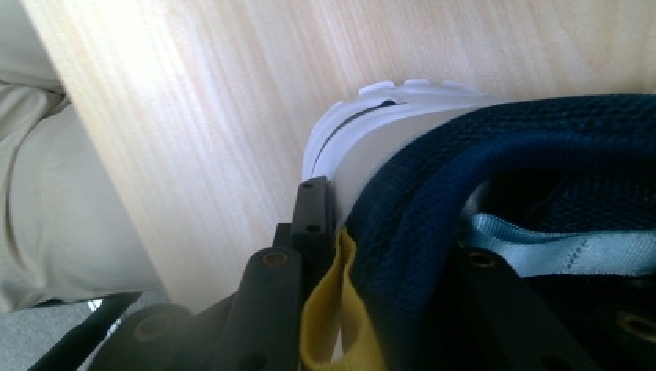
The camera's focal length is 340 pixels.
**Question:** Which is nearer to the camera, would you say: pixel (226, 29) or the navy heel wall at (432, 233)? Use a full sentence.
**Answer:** Of pixel (226, 29) and the navy heel wall at (432, 233), nearest the camera position is the navy heel wall at (432, 233).

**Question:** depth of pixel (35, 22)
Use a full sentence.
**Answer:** From the viewpoint of this photo, pixel (35, 22) is 171 mm away.

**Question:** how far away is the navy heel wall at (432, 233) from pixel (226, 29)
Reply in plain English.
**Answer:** Straight-line distance, pixel (226, 29) to the navy heel wall at (432, 233): 140 mm.

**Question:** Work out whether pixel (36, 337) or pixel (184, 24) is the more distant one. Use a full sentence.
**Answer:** Between pixel (36, 337) and pixel (184, 24), the object deeper in the scene is pixel (36, 337).

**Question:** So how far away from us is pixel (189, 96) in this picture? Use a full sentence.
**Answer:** Looking through the camera, pixel (189, 96) is about 169 mm away.

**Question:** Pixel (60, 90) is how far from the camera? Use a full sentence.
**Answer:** The picture puts pixel (60, 90) at a depth of 345 mm.

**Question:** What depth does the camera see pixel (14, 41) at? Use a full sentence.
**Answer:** From the lens, pixel (14, 41) is about 297 mm away.

